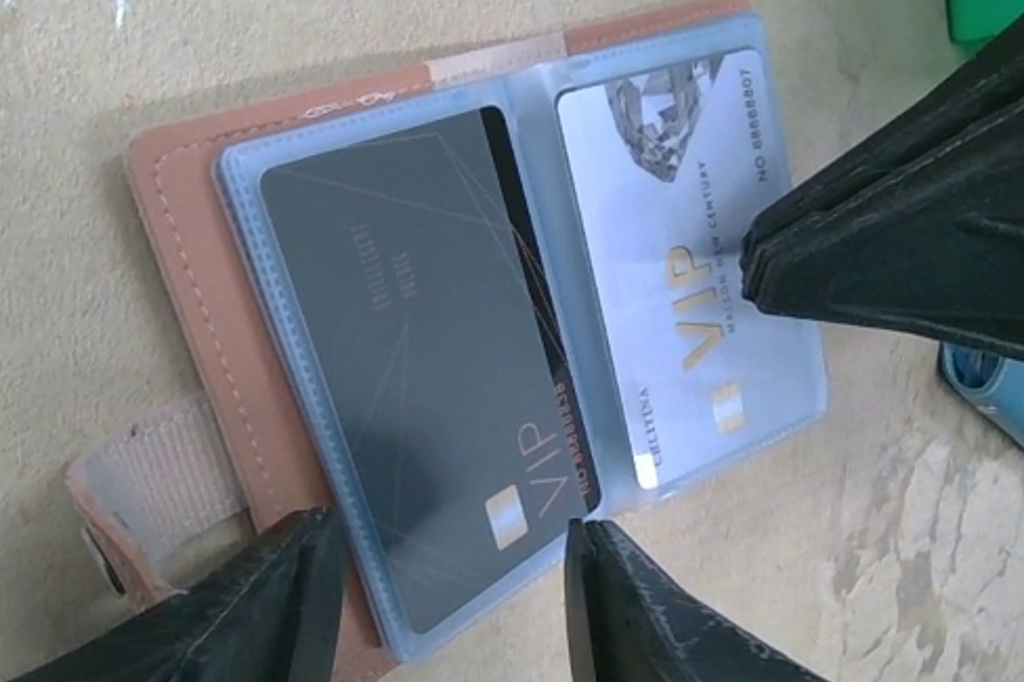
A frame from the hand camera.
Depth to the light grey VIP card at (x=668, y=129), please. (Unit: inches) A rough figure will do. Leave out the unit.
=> 7
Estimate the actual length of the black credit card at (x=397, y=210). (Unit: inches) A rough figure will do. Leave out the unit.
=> 3
